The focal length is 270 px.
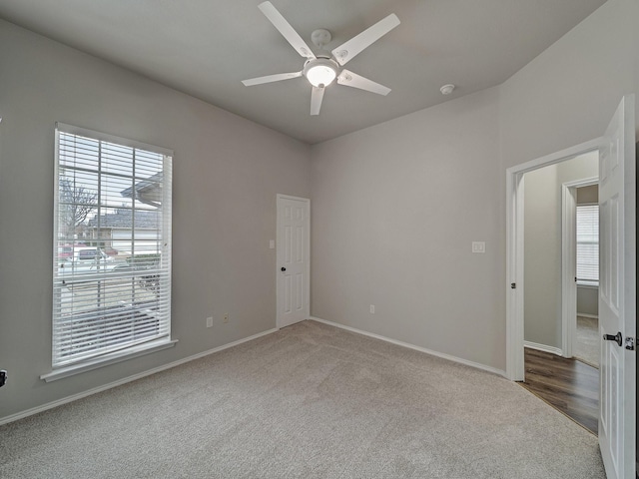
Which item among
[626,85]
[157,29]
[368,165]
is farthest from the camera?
[368,165]

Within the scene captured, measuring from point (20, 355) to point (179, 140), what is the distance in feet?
7.63

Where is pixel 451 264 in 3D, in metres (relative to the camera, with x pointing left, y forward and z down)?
(-1.54, 3.12, 0.30)

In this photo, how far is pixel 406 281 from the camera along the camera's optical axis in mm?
3498

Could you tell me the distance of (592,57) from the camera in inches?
73.5

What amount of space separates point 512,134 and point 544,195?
50.5 inches

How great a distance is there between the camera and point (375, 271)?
382 cm

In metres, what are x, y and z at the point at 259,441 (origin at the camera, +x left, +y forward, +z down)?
(0.42, 1.85, 1.40)

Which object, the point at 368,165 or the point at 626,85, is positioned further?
the point at 368,165

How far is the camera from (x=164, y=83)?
9.21 ft

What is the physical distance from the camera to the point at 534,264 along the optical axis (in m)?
3.41

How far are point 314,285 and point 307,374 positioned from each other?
194 cm

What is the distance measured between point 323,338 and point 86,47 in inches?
154

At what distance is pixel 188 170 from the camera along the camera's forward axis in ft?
10.0

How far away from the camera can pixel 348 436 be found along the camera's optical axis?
1.89m

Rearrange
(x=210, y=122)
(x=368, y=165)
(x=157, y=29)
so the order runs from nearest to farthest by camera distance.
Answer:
1. (x=157, y=29)
2. (x=210, y=122)
3. (x=368, y=165)

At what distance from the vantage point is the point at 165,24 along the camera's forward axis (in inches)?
78.9

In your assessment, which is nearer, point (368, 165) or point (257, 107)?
point (257, 107)

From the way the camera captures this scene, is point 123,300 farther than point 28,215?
Yes

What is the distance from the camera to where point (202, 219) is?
3180 mm

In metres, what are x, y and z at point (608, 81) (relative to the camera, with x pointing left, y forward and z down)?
(-1.89, 1.75, -1.03)

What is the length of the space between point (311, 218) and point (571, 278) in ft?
11.7

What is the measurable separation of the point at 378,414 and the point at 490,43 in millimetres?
3127
